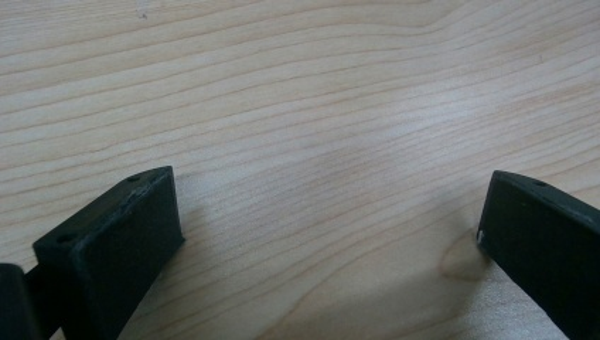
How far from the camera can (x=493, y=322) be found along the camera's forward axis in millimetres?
88

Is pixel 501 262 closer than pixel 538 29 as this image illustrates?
Yes

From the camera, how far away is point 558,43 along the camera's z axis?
0.13m

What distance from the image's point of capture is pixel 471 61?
0.13 meters

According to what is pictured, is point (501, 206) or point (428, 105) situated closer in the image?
point (501, 206)

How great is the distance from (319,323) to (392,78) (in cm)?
9.4

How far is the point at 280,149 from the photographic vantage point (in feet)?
0.36

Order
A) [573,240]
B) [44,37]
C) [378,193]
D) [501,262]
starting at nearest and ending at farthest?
1. [573,240]
2. [501,262]
3. [378,193]
4. [44,37]

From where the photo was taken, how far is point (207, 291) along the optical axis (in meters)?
0.09

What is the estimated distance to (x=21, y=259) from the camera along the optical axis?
9.3 cm

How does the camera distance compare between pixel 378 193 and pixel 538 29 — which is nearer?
pixel 378 193

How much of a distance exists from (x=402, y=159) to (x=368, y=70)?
0.04 metres

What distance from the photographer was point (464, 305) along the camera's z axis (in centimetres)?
9.0

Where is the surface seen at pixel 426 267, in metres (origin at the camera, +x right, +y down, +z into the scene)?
(0.039, 0.030, 0.094)

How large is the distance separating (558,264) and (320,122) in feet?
0.26

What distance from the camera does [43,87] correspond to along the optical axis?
0.389 ft

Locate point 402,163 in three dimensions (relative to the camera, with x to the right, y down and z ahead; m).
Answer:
(0.036, -0.002, 0.108)

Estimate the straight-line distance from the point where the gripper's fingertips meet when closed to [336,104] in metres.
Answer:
0.03

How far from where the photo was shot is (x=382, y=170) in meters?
0.11

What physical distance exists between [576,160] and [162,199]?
0.454 ft

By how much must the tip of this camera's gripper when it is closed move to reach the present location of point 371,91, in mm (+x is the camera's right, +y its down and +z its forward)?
(18, -39, 7)

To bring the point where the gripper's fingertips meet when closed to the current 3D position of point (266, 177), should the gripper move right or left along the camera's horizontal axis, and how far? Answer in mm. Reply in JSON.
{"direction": "left", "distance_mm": 21}

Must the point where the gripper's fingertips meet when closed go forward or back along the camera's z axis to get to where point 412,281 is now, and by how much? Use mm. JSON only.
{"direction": "back", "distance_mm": 21}

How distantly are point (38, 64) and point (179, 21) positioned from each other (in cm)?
5.8

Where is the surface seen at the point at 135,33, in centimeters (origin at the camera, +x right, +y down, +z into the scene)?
(-7.1, -5.9, 13.1)

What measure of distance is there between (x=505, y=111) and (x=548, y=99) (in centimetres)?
2.0

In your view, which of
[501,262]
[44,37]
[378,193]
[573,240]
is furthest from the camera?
[44,37]
